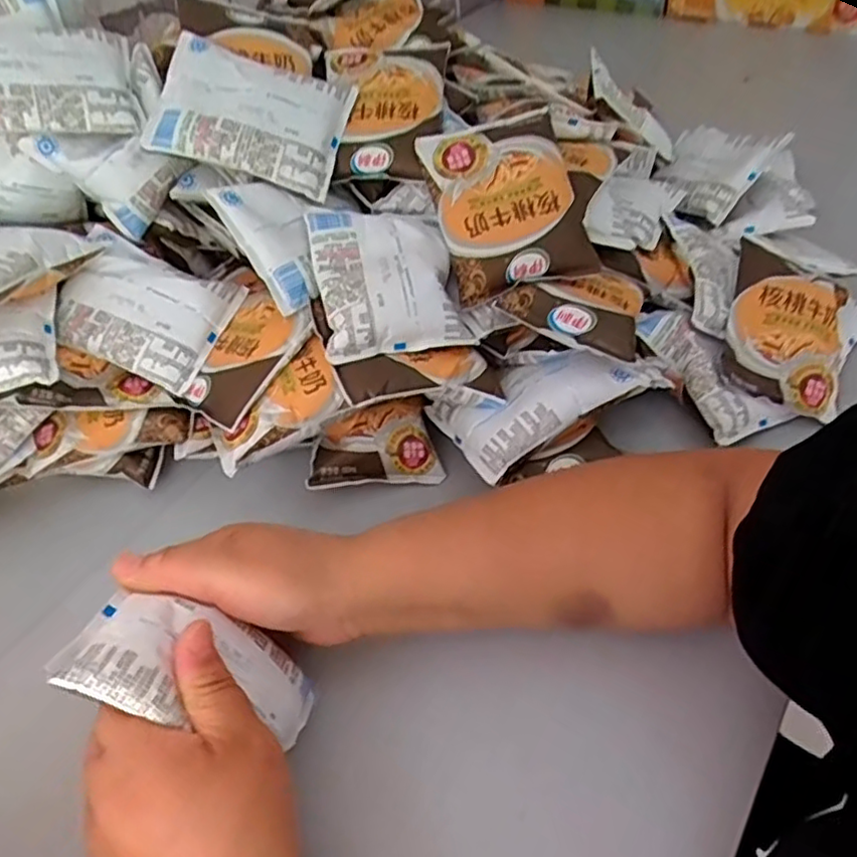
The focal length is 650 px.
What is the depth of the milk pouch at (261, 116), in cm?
46.3
